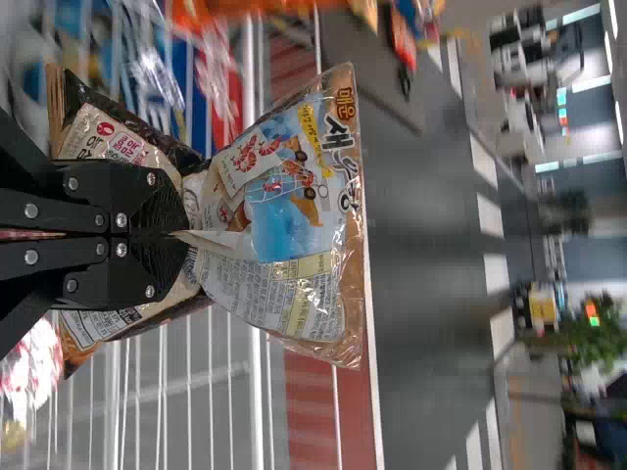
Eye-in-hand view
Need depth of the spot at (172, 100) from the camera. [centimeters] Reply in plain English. It's 39.5 cm away.
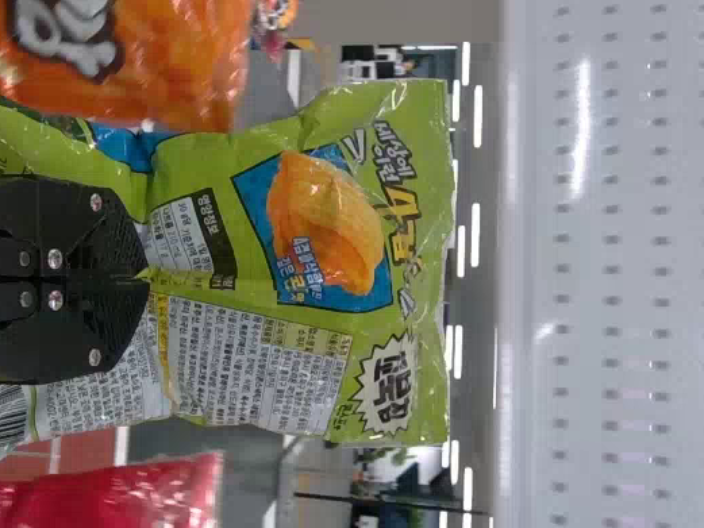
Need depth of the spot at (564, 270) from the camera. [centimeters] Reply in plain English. It's 26.6 cm away.
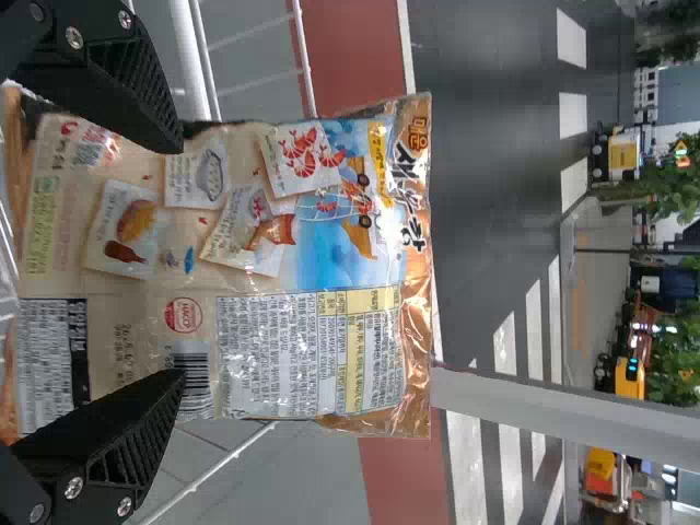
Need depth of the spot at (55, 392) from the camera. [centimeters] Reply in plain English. It's 17.4 cm away.
